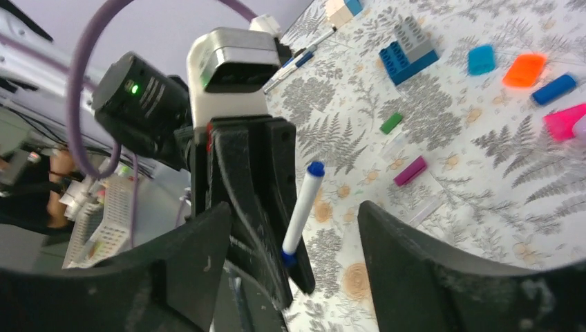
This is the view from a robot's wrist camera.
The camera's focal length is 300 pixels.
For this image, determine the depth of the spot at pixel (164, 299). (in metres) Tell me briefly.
In this image, the depth of the spot at pixel (164, 299) is roughly 0.074 m.
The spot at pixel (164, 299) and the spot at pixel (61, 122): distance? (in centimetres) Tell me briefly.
Going straight from the spot at pixel (164, 299) to the spot at pixel (61, 122) covers 91.5 cm.
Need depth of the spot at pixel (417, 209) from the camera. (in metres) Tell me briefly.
Measured from the camera, the spot at pixel (417, 209) is 0.318 m away.
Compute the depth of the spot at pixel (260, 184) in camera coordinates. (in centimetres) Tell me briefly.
The estimated depth of the spot at pixel (260, 184) from the camera is 22.4 cm.
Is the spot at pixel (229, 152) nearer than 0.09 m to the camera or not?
no
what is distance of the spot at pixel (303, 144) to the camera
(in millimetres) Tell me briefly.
The depth of the spot at pixel (303, 144) is 498 mm.
